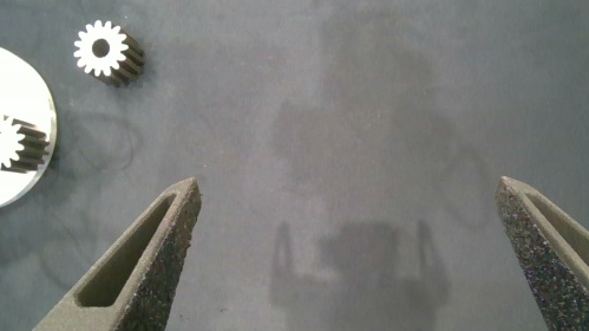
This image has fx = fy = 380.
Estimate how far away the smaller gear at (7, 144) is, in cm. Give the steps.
True size ≈ 3.9 cm
Edges: (1, 169), (14, 119)
Size in the image = √((14 − 1)² + (169 − 119)²) = 52 px
Distance = focal length × true size ÷ size in the image = 380 × 3.9 ÷ 52 = 28.5 cm
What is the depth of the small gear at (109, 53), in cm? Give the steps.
True size ≈ 4.0 cm
Edges: (98, 77), (121, 30)
Size in the image = √((121 − 98)² + (77 − 30)²) = 52 px
Distance = focal length × true size ÷ size in the image = 380 × 4.0 ÷ 52 = 29.2 cm
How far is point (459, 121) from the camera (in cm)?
28.7
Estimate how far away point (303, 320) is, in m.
0.291
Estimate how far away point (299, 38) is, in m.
0.300
